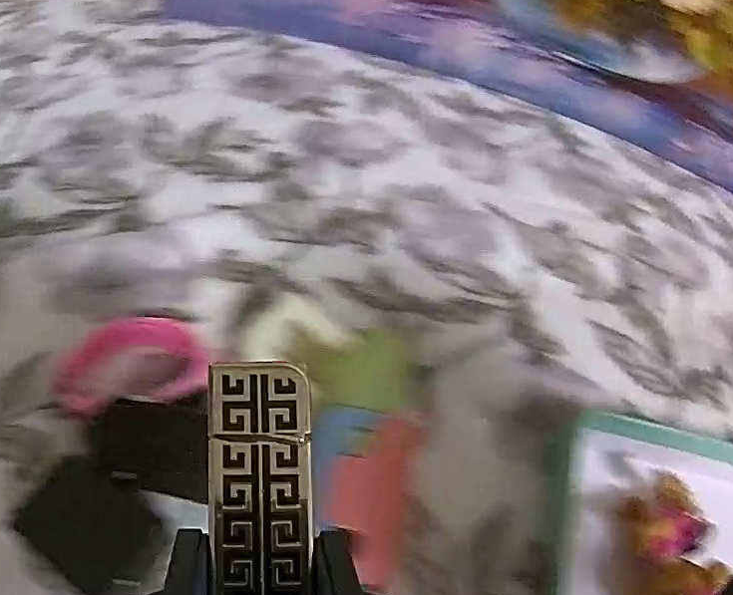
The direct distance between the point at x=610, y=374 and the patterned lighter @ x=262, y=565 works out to 9.7 inches.
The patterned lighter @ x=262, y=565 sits 4.2 inches from the camera.
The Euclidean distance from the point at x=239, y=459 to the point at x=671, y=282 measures 12.9 inches.
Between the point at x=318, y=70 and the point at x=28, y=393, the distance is 11.5 inches.
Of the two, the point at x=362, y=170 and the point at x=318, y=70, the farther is the point at x=318, y=70.
